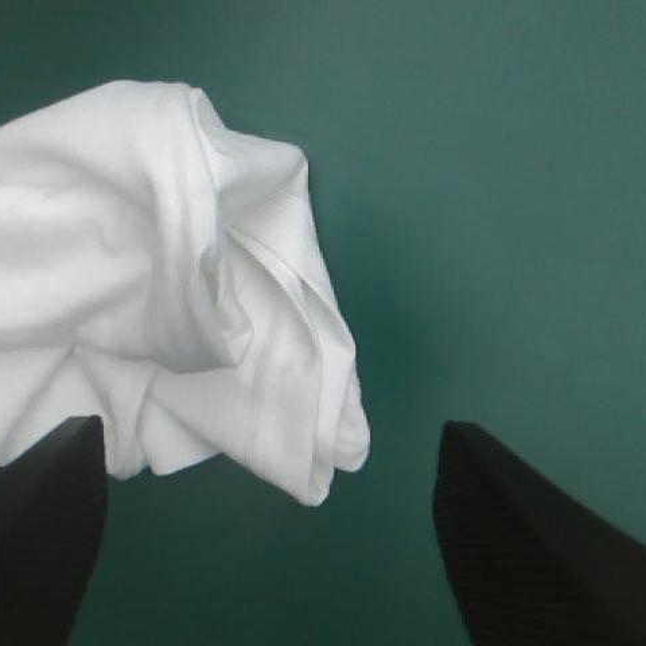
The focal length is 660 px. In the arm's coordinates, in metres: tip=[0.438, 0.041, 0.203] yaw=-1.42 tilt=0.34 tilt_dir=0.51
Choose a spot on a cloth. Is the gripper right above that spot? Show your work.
Cloth: at (111, 259)
Where the gripper would land: (301, 380)
Error right in the picture ≈ -0.057 m
Error up in the picture ≈ 0.038 m
Picture right, in the arm's axes = (cos(yaw), sin(yaw)) = (cos(-1.42), sin(-1.42)) = (0.150, -0.989)
Picture up, in the arm's axes = (-sin(yaw), cos(yaw)) = (0.989, 0.150)
Move = error right × picture right + error up × picture up = -0.057 × (0.150, -0.989) + 0.038 × (0.989, 0.150) = (0.029, 0.062) m
Target = tip + move = (0.438, 0.041) + (0.029, 0.062) = (0.467, 0.103) m
Length of the move = √(0.029² + 0.062²) = 0.068 m
Lined up (within 0.02 m)? 0.068 ≥ 0.02, so no
